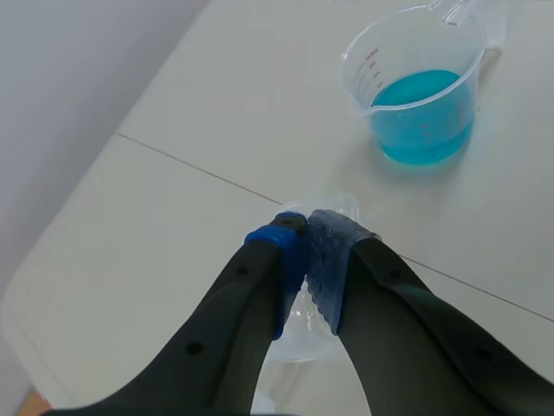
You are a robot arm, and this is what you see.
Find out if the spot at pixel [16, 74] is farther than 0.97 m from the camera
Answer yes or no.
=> no
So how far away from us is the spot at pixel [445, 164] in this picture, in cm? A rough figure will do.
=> 31 cm from the camera.
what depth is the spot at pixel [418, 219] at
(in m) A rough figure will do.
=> The depth is 0.30 m.
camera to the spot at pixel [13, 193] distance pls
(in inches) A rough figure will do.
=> 23 in.
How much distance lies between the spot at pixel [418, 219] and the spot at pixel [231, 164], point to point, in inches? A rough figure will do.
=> That's roughly 8 in.
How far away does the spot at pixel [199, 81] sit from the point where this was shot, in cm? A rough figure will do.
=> Looks like 50 cm.
